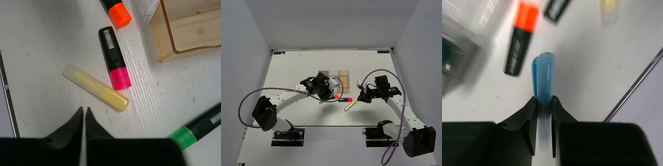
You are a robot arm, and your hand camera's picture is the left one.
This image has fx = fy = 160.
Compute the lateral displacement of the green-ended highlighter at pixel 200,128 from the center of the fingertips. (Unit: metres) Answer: 0.169 m to the right
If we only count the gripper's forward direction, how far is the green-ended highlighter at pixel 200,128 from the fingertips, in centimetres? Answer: Approximately 3.1 cm
